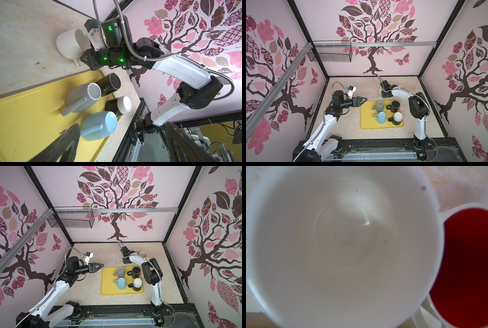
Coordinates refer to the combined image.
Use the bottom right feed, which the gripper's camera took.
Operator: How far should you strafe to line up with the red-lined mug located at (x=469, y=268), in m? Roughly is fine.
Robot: 0.11 m to the right, approximately.
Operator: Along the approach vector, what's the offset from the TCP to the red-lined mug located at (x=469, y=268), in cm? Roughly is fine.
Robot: About 2 cm, forward only.
